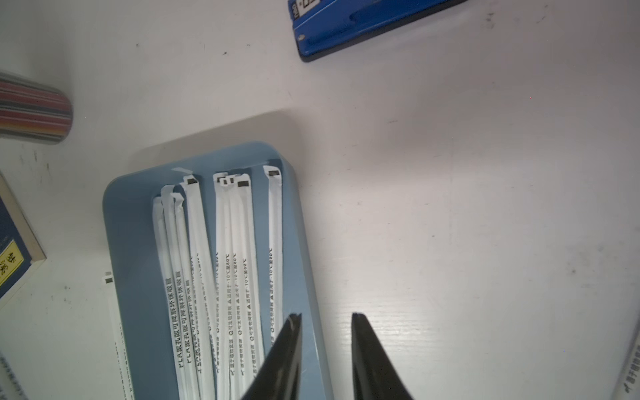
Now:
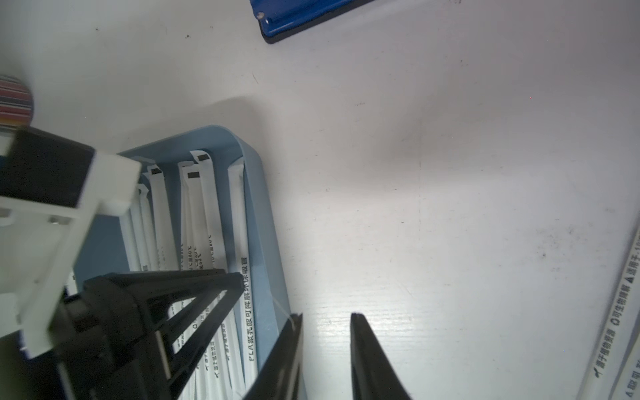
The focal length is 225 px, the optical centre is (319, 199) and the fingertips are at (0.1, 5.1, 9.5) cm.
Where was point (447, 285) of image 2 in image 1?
[476, 298]
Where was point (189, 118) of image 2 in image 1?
[226, 131]
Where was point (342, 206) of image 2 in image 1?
[373, 218]
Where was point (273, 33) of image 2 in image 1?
[310, 53]
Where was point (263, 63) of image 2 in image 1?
[300, 79]
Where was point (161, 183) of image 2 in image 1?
[197, 193]
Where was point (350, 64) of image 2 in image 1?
[385, 84]
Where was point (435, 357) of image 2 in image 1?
[463, 369]
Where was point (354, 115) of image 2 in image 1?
[386, 131]
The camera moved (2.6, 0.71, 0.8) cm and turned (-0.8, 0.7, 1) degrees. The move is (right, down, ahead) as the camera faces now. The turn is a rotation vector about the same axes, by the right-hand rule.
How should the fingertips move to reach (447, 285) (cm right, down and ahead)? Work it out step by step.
Same point in image 1: (476, 298)
Lens distortion: small
Corrected for the turn = (476, 298) rotated by (0.8, -0.7, -1) degrees = (473, 291)
Parallax in x = 473 - 447 = 26 px
Pixels from centre = 473 - 319 = 154 px
Depth = (focal length * move right - pixels from centre * move ahead) / parallax = (225 * 2.6 - 154 * 0.8) / 26 = (585 - 123.2) / 26 = 461.8 / 26 = 17.8 cm
Right of the camera ≈ 10.2 cm
Down from the camera ≈ 6.4 cm
From the fingertips = (right, down, depth) - fingertips = (10.2, 6.4, 17.8) - (0.1, 5.1, 9.5) = (10.1, 1.3, 8.3) cm
Would the fingertips close on that exact spot? no
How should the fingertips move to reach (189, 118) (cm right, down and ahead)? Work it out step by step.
Same point in image 1: (226, 131)
Lens distortion: small
Corrected for the turn = (226, 131) rotated by (0.8, -0.7, -1) degrees = (221, 129)
Parallax in x = 221 - 189 = 32 px
Pixels from centre = 221 - 319 = -98 px
Depth = (focal length * move right - pixels from centre * move ahead) / parallax = (225 * 2.6 - (-98) * 0.8) / 32 = (585 - (-78.4)) / 32 = 663.4 / 32 = 20.7 cm
Right of the camera ≈ -12.0 cm
Down from the camera ≈ -7.0 cm
From the fingertips = (right, down, depth) - fingertips = (-12.0, -7.0, 20.7) - (0.1, 5.1, 9.5) = (-12.1, -12.1, 11.2) cm
Would the fingertips close on that exact spot? no
